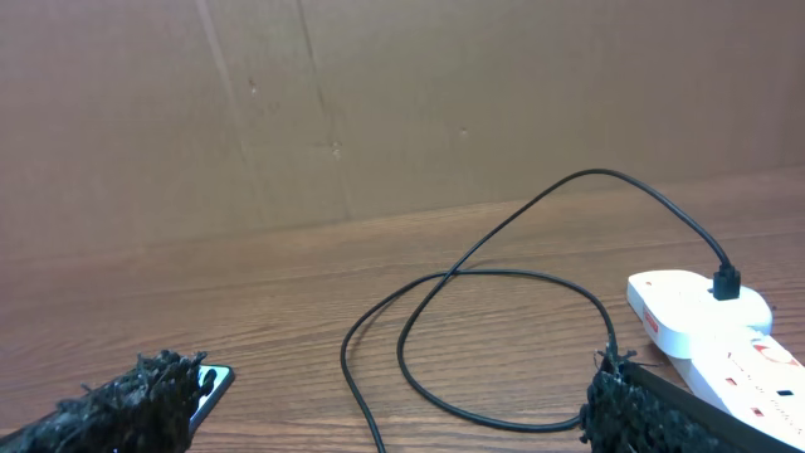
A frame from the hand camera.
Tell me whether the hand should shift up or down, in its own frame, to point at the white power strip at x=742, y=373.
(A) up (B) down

B

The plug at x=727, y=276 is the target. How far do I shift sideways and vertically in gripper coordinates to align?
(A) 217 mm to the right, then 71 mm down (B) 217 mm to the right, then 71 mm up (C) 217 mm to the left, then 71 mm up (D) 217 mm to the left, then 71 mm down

A

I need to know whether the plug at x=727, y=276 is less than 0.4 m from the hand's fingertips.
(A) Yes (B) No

A

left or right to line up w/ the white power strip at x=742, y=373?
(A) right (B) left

A

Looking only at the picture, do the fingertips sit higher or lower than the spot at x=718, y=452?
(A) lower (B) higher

B

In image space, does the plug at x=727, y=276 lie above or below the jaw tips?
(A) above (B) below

A

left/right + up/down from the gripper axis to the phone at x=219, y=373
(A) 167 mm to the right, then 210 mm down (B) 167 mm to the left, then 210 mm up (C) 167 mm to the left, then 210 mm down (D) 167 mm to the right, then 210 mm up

C

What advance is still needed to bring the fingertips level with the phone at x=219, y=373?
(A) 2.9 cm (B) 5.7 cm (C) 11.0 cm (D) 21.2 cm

D

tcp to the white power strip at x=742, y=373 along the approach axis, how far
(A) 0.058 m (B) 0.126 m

B

